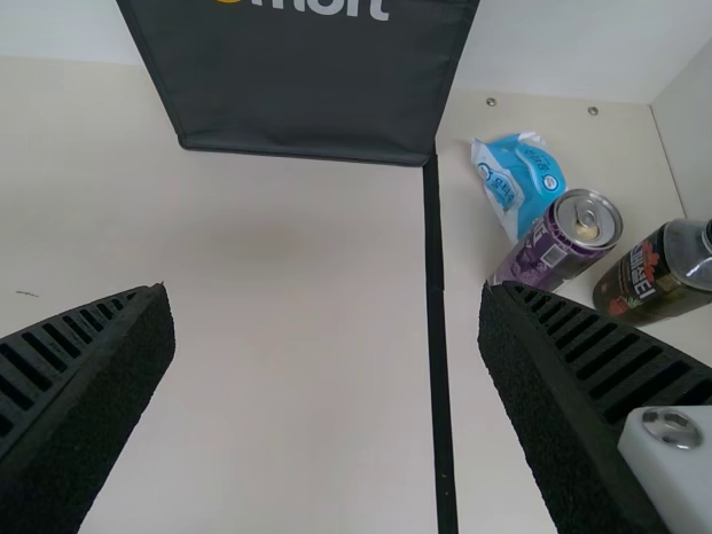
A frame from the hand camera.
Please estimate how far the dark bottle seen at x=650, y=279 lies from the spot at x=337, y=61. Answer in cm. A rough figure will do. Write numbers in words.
thirty-four centimetres
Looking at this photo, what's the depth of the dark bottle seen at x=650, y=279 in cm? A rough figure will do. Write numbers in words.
thirty-nine centimetres
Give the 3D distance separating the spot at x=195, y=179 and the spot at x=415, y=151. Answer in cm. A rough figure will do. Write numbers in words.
twenty-five centimetres
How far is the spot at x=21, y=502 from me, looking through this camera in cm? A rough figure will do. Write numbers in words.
six centimetres
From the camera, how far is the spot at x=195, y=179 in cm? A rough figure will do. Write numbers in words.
fifty centimetres
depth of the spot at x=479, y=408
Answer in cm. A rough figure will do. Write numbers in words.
forty-two centimetres
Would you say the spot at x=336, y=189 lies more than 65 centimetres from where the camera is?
no
